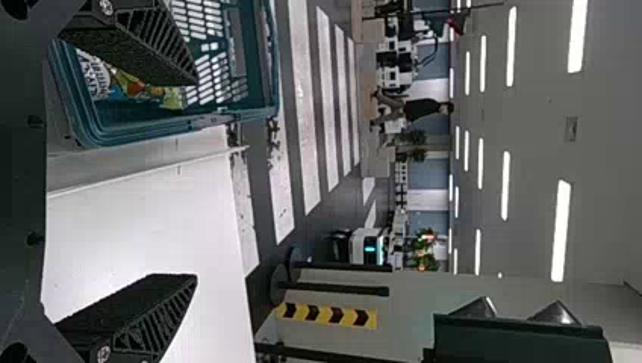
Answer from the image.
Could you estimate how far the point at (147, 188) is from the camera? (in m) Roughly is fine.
0.4 m
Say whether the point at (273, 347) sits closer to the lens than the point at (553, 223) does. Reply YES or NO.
YES
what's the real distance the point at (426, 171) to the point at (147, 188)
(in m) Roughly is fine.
12.6 m
